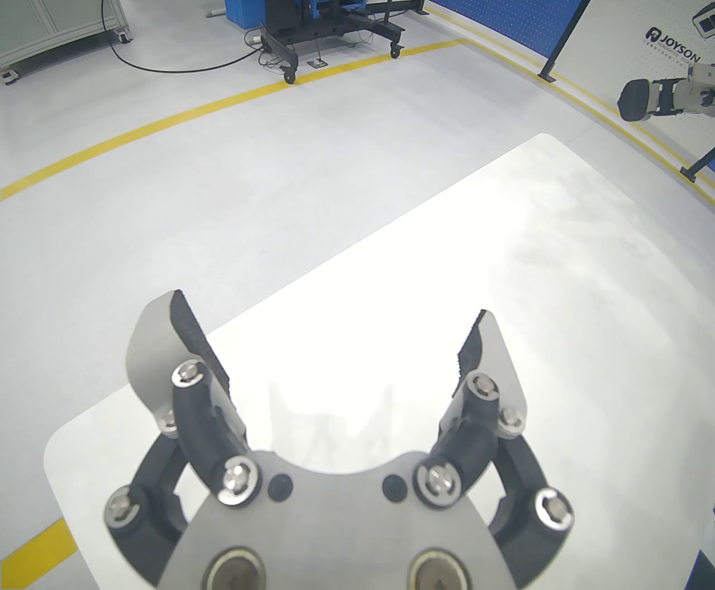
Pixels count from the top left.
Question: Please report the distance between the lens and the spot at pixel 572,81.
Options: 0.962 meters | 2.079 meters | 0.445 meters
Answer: 2.079 meters

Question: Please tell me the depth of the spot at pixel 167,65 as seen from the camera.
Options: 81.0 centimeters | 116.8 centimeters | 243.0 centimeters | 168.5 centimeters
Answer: 168.5 centimeters

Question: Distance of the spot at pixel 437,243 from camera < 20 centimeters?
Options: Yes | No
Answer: No

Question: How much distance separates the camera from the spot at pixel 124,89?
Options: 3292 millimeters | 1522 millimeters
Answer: 1522 millimeters

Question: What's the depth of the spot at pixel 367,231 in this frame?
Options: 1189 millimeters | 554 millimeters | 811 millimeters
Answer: 1189 millimeters

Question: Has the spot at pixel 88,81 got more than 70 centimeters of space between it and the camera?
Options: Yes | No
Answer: Yes

